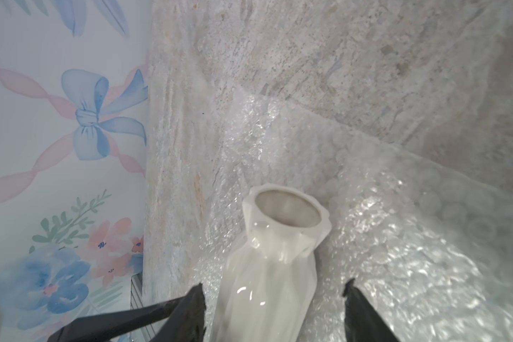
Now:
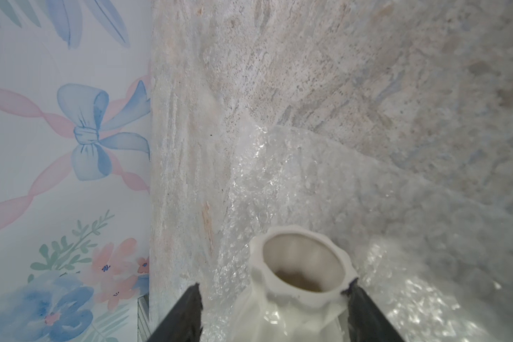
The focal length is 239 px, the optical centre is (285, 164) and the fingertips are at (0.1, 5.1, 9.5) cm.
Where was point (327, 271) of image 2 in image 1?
[299, 214]
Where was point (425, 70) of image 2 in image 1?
[356, 52]
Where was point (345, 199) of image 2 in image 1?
[310, 153]
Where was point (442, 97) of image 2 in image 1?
[366, 71]
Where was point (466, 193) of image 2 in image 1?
[380, 137]
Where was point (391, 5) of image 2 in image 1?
[335, 5]
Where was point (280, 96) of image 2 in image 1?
[260, 76]
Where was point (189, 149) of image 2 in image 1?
[184, 128]
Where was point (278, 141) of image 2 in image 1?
[262, 109]
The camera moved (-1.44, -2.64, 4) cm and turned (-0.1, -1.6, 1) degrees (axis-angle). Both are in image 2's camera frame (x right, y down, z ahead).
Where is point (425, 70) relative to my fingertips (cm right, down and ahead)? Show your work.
Match in image 1: (356, 52)
Lens distortion: small
Corrected for the turn = (356, 52) rotated by (0.1, 1.6, -1) degrees = (361, 49)
Disparity in x = 361 - 425 = -64 px
Pixels from centre = 361 - 285 = 76 px
Depth = (focal length · move right - pixels from centre · move ahead) / disparity = (239 · (-1.44) - 76 · 4) / (-64) = (-344.16 - 304) / (-64) = -648.16 / (-64) = 10.1 cm
Right of the camera ≈ 5.9 cm
Down from the camera ≈ -3.7 cm
Offset = (right, down, depth) - fingertips = (5.9, -3.7, 10.1) - (0.1, 5.1, 9.5) = (5.8, -8.8, 0.6) cm
Between the fingers? no
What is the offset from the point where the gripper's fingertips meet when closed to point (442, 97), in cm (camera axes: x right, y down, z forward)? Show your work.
Match in image 1: (366, 71)
Lens distortion: small
Corrected for the turn = (366, 71) rotated by (0.1, 1.6, -1) degrees = (372, 68)
Disparity in x = 372 - 442 = -70 px
Pixels from centre = 372 - 285 = 87 px
Depth = (focal length · move right - pixels from centre · move ahead) / disparity = (239 · (-1.44) - 87 · 4) / (-70) = (-344.16 - 348) / (-70) = -692.16 / (-70) = 9.9 cm
Right of the camera ≈ 6.5 cm
Down from the camera ≈ -2.6 cm
Offset = (right, down, depth) - fingertips = (6.5, -2.6, 9.9) - (0.1, 5.1, 9.5) = (6.4, -7.7, 0.4) cm
Between the fingers? no
